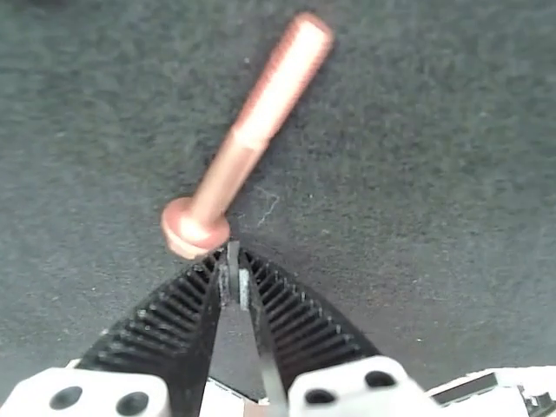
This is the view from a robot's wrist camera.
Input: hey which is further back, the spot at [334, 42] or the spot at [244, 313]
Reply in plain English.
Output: As for the spot at [334, 42] and the spot at [244, 313], the farther away is the spot at [244, 313].
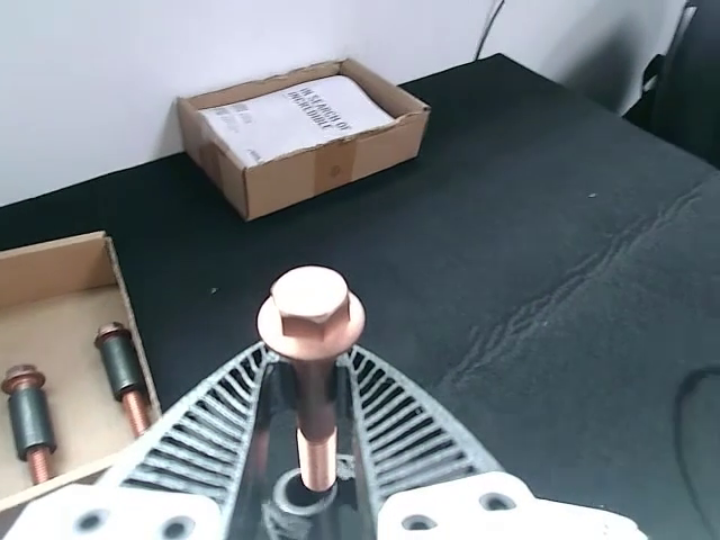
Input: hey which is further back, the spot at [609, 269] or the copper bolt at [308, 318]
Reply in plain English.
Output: As for the spot at [609, 269] and the copper bolt at [308, 318], the farther away is the spot at [609, 269].
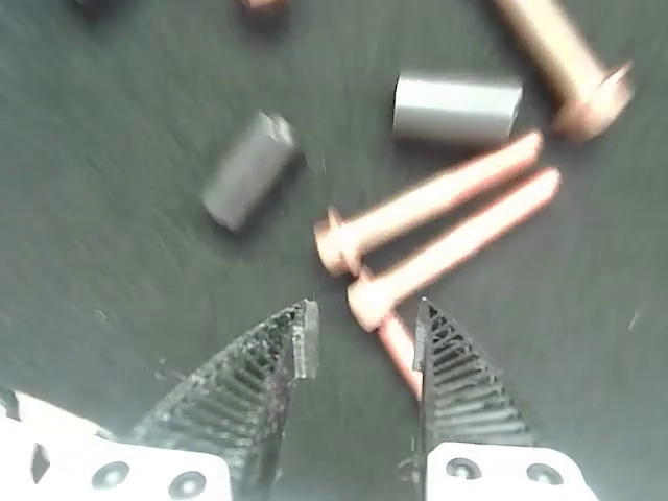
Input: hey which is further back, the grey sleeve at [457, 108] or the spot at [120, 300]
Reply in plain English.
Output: As for the grey sleeve at [457, 108] and the spot at [120, 300], the farther away is the spot at [120, 300].
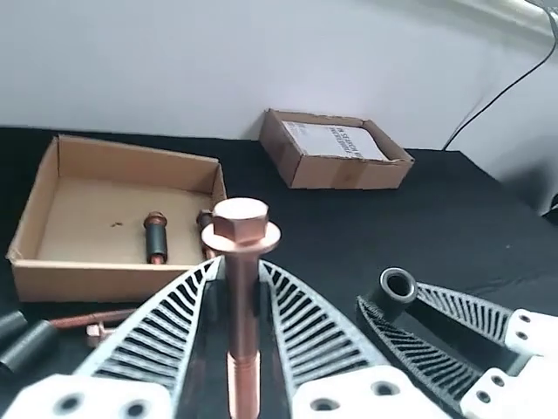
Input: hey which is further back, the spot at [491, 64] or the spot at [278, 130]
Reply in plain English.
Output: As for the spot at [491, 64] and the spot at [278, 130], the farther away is the spot at [491, 64].
